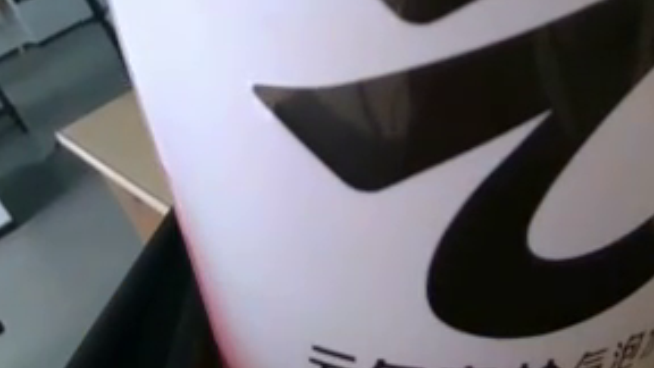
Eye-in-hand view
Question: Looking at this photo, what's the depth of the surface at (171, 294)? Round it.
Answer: 9cm

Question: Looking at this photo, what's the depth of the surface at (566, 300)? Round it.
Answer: 7cm

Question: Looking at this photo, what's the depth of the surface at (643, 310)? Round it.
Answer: 7cm

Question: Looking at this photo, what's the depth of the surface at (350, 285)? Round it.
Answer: 7cm

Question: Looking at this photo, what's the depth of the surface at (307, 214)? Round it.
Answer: 7cm

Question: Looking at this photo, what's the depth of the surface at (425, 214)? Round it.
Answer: 6cm

